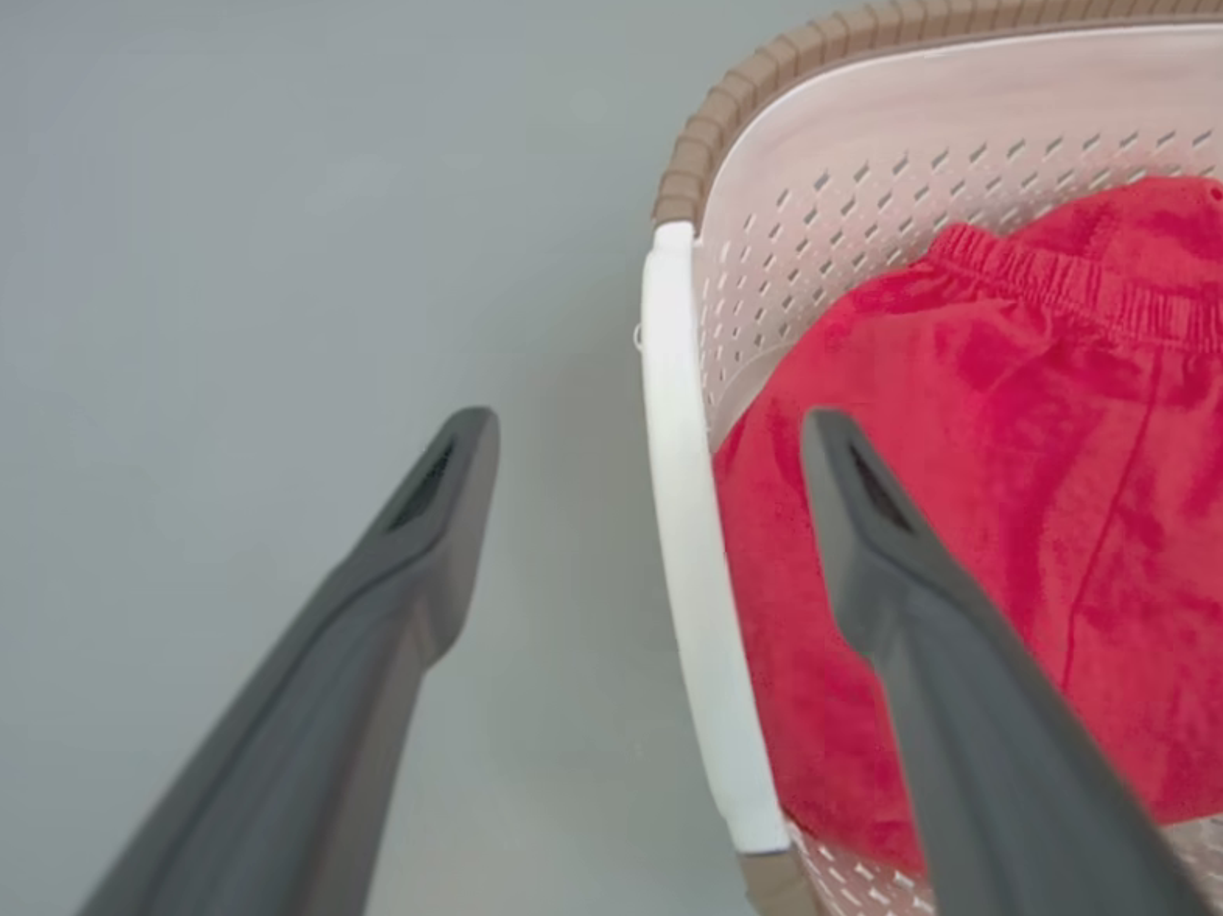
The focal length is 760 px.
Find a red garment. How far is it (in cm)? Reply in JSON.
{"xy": [1161, 420], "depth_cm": 19.8}
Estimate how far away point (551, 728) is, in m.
0.252
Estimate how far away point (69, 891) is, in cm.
23.2
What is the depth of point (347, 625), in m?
0.073
